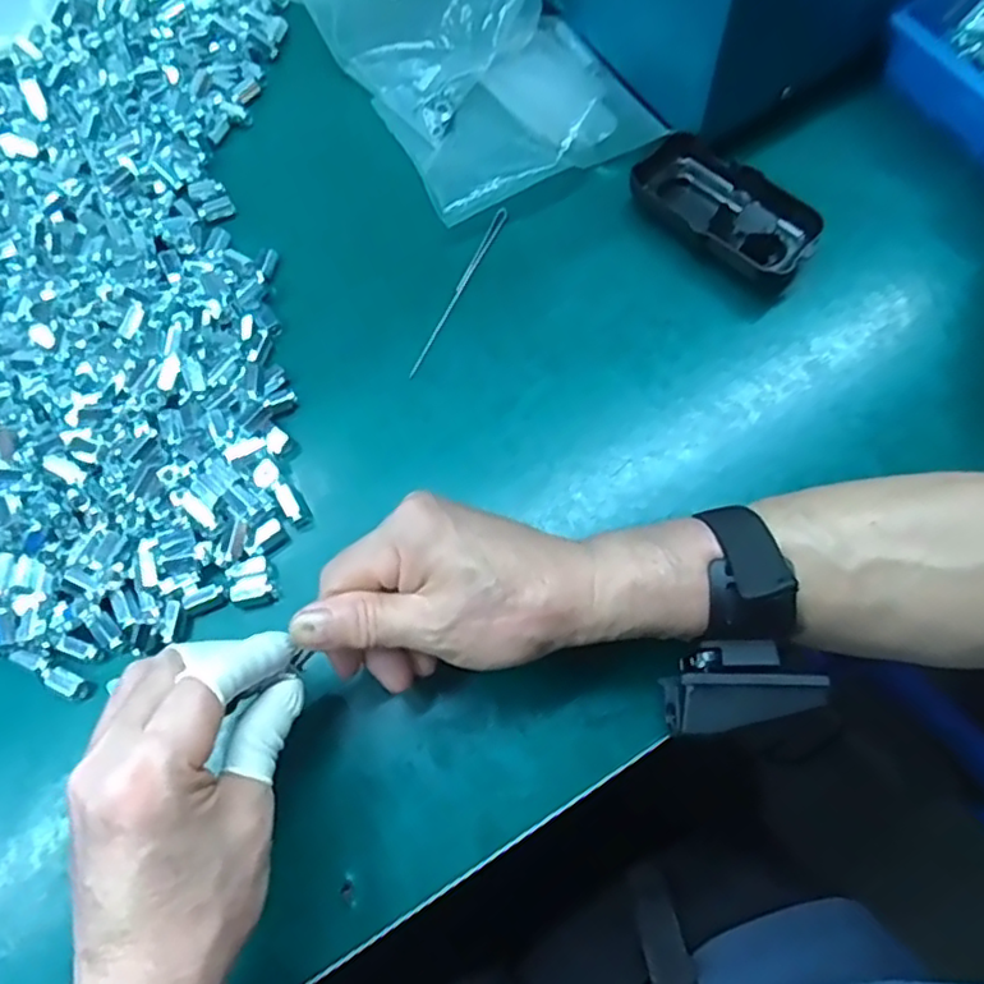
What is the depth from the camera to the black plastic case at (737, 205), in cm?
43.9
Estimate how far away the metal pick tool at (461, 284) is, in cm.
45.0
